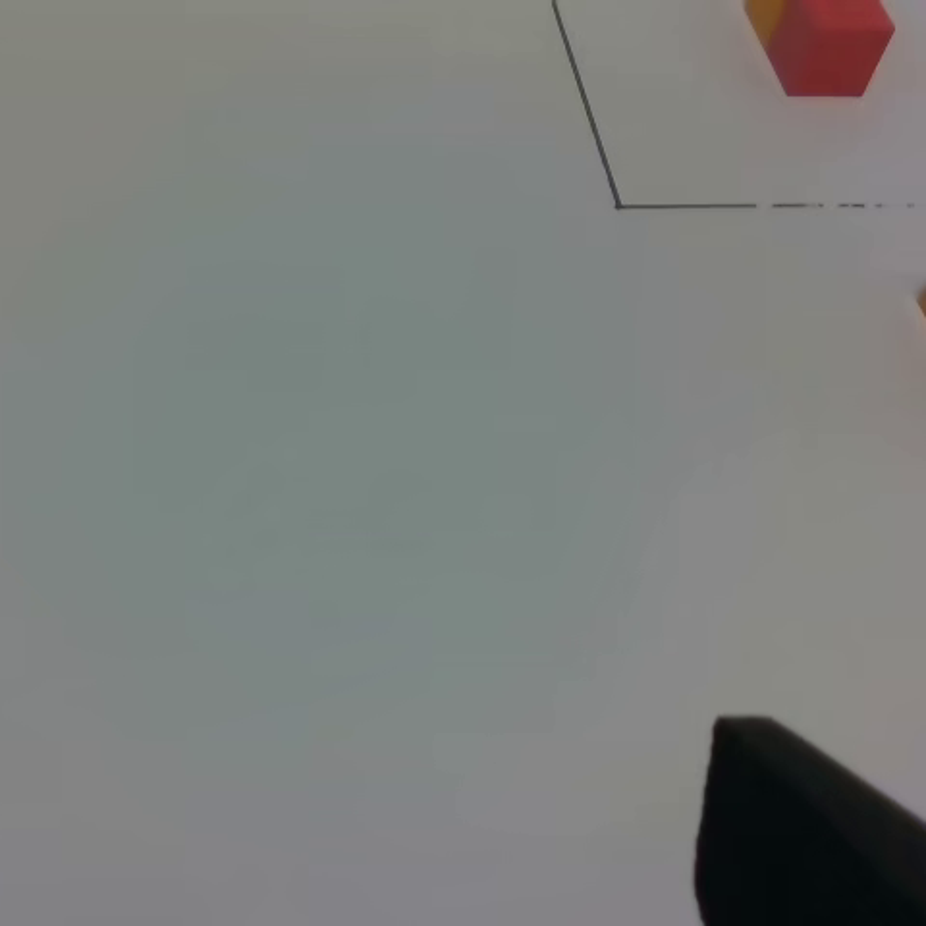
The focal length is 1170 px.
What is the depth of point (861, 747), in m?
0.373
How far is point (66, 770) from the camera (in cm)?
35.4
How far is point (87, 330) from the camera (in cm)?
46.3
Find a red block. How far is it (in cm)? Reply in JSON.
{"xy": [824, 49], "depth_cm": 55.6}
